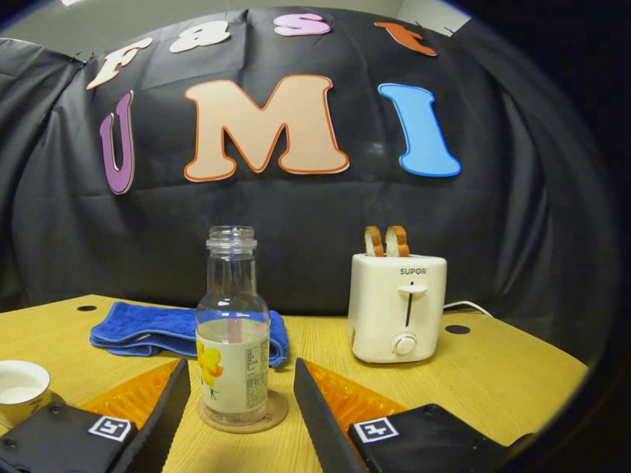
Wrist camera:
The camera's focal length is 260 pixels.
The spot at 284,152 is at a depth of 52.2 centimeters.
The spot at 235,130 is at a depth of 52.0 centimeters.
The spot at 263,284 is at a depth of 53.3 centimeters.
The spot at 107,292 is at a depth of 53.0 centimeters.
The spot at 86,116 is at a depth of 51.4 centimeters.
